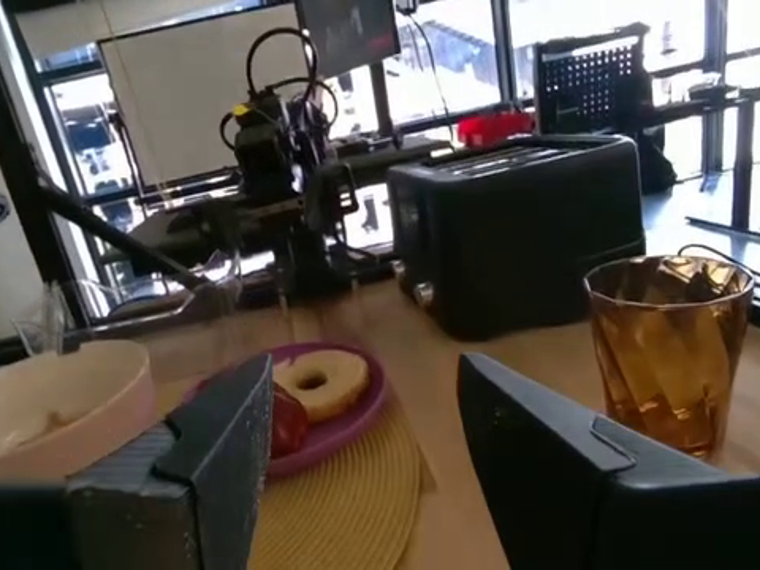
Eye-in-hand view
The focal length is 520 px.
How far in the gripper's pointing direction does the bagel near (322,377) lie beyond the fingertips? Roughly 13.0 inches.
